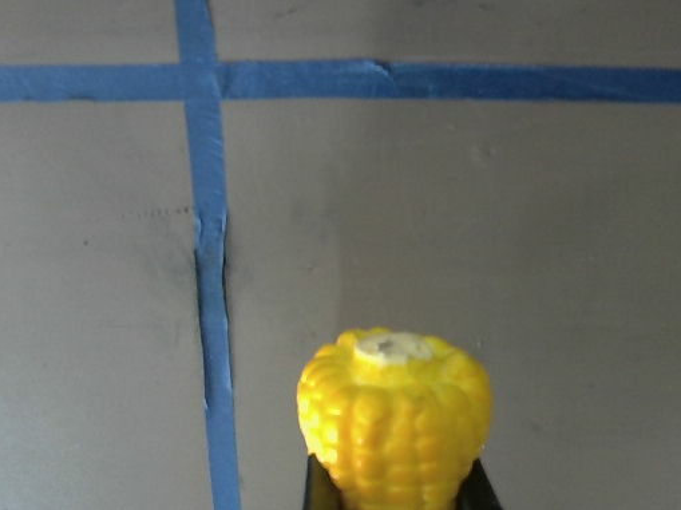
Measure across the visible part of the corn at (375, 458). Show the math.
Real size ≈ 3.7 cm
Opposite edges: (317, 458), (474, 458)
Size in pixels = 474 - 317 = 157 px
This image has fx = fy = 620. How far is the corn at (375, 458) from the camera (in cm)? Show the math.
Distance from the camera = focal length · real size / size in pixels = 620 · 3.7 / 157 = 14.6 cm
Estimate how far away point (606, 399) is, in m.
0.22
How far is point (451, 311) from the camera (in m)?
0.21
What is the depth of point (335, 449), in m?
0.14
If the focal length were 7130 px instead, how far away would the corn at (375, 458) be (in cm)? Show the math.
Distance from the camera = focal length · real size / size in pixels = 7130 · 3.7 / 157 = 168.0 cm
